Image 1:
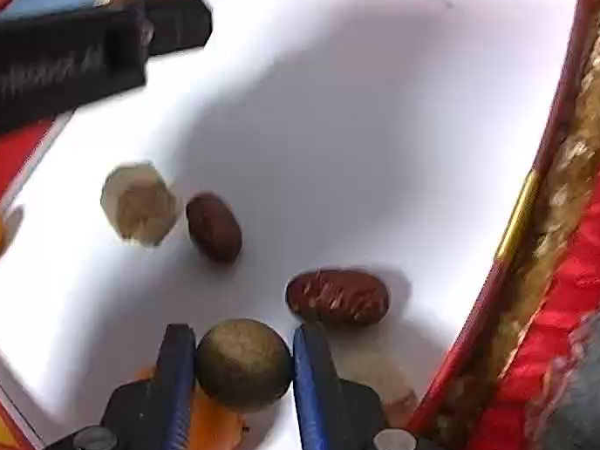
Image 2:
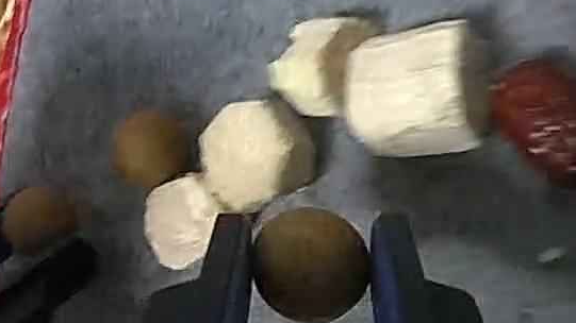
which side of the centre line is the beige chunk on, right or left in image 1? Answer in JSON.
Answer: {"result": "left"}
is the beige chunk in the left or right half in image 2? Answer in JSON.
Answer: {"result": "right"}
